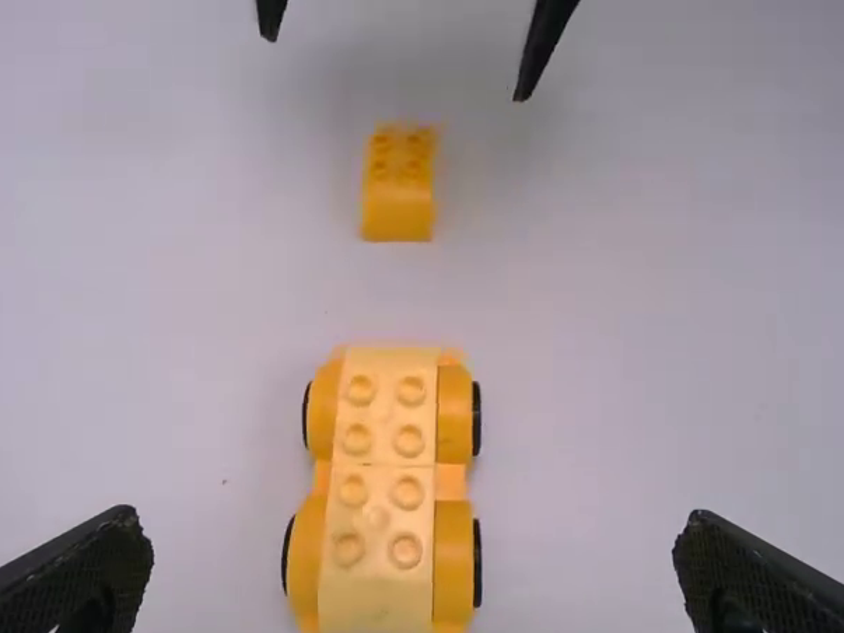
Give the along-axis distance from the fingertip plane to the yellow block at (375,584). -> 35 millimetres.
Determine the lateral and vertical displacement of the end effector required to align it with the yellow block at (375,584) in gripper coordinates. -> Left: 9 millimetres / down: 53 millimetres.
